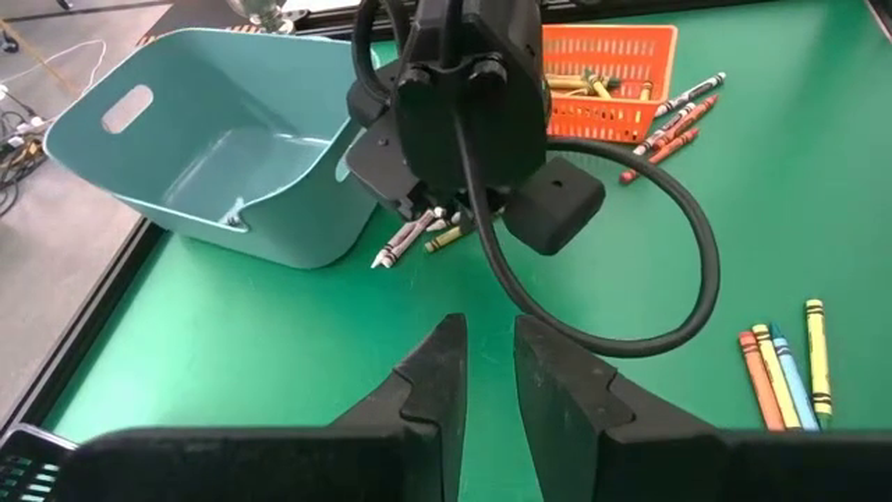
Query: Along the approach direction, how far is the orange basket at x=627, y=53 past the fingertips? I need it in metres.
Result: Approx. 0.389 m.
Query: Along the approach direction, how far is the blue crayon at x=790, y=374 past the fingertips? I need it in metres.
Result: Approx. 0.139 m.
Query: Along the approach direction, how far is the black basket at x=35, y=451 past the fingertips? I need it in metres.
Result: Approx. 0.152 m.
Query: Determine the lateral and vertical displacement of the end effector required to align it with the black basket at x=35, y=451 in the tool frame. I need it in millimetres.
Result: Move the gripper 303 mm to the left and 182 mm down.
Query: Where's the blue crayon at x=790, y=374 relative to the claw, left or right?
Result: From what I can see, right.
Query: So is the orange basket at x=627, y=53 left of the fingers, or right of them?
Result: Should be right.
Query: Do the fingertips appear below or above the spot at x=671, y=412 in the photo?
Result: In the photo, the fingertips are above the spot at x=671, y=412.
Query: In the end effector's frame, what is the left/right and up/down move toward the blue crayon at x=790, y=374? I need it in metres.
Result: The sideways and vertical offset from the gripper's axis to the blue crayon at x=790, y=374 is 0.200 m to the right and 0.108 m down.
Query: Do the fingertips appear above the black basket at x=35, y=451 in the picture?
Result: Yes.
